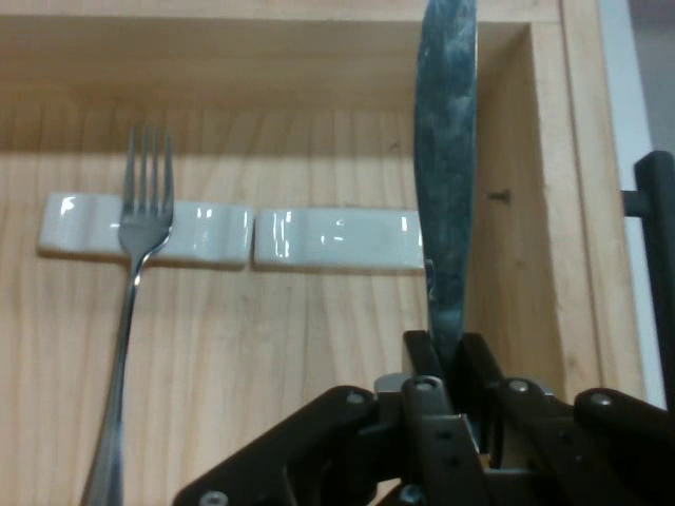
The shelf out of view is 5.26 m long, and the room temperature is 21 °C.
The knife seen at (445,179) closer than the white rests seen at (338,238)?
Yep.
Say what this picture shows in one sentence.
A black robot gripper holds a knife over a wooden box where a fork lies across one of two shiny white rests.
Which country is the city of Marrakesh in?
Morocco
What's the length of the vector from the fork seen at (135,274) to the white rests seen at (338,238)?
11.0 cm.
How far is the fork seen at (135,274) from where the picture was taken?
34.1 cm.
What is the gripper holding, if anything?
The gripper is holding a metal knife.
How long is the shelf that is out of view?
The shelf is 5.26 m long.
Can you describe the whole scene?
A shallow light-wood box or drawer holds two glossy white rests placed end to end, with a metal fork lying across the left one. A black gripper reaches in from the bottom with a knife pointing up the right side of the view. A black handle-like part stands beyond the box at the right edge.
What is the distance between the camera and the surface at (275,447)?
11.6 cm.
